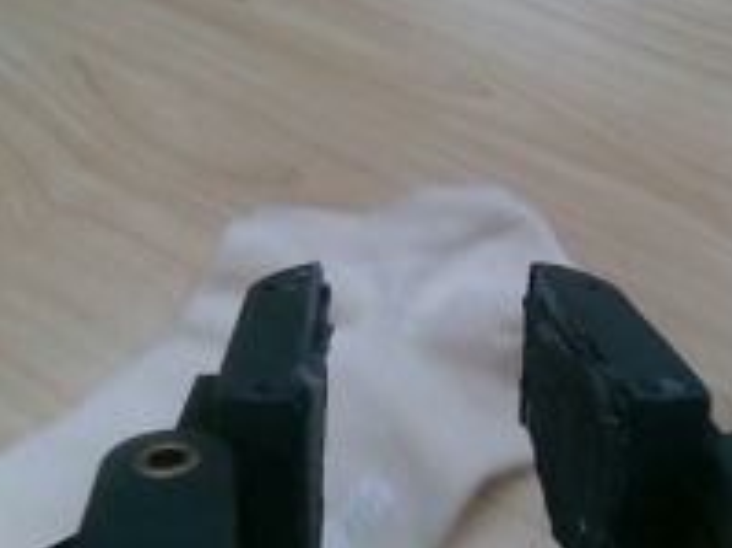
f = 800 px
Find the real distance, not the image one, between the point at (x=189, y=60) and the point at (x=90, y=104).
[A] 0.103 m
[B] 0.060 m
[C] 0.035 m
[C]

Which is more close to camera, the point at (x=189, y=60) or the point at (x=619, y=325)?
[A] the point at (x=189, y=60)
[B] the point at (x=619, y=325)
[B]

which of the point at (x=583, y=303) and the point at (x=321, y=207) does the camera see from farther away
[A] the point at (x=583, y=303)
[B] the point at (x=321, y=207)
[B]

Please compare the point at (x=233, y=428) and the point at (x=90, y=104) and say which is nearer to the camera.
[A] the point at (x=90, y=104)
[B] the point at (x=233, y=428)
[B]

How much distance separates the camera from the point at (x=307, y=196)?
[A] 0.380 m
[B] 0.217 m
[B]

Can you estimate how far the point at (x=321, y=207) is from the point at (x=307, y=196)?
0.006 m.

